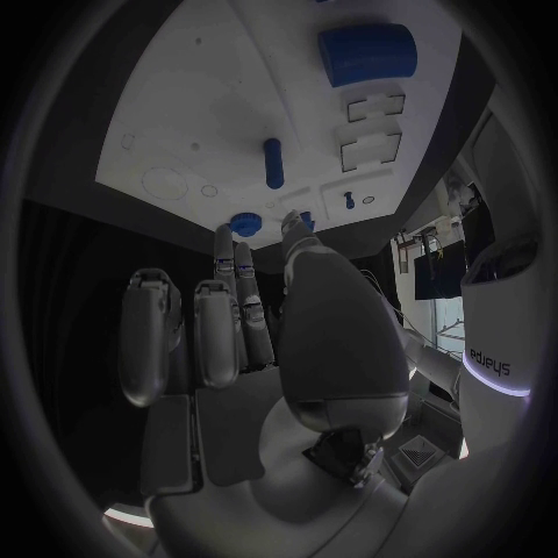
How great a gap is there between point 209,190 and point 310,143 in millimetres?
141

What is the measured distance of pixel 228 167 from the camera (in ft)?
0.507

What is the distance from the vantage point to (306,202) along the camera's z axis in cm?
24.8

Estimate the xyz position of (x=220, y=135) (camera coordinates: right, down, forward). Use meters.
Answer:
(-0.049, -0.103, 0.113)

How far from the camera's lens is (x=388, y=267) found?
139.2 centimetres

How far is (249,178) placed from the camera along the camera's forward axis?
0.595ft

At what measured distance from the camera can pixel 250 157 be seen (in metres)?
0.146

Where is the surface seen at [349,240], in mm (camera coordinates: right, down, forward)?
(232, -96, 451)

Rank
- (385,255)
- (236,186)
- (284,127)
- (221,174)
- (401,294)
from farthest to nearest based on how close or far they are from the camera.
1. (401,294)
2. (385,255)
3. (236,186)
4. (221,174)
5. (284,127)

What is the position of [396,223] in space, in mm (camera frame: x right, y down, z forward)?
(338, -121, 346)

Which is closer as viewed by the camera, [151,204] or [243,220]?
[151,204]

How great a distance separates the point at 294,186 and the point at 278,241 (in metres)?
0.194

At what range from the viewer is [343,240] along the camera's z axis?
1.458 ft

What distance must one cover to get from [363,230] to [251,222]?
1.009 ft

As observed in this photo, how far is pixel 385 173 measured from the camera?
176 mm

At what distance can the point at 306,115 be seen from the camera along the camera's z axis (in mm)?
114

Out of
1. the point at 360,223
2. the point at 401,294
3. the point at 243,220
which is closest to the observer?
the point at 243,220

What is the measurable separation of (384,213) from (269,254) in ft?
1.131

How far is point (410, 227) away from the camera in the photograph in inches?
37.37

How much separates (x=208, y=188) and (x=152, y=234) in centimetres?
18.1

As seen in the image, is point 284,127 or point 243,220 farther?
point 243,220

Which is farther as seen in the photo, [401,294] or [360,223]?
[401,294]

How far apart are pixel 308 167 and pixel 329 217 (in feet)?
0.467
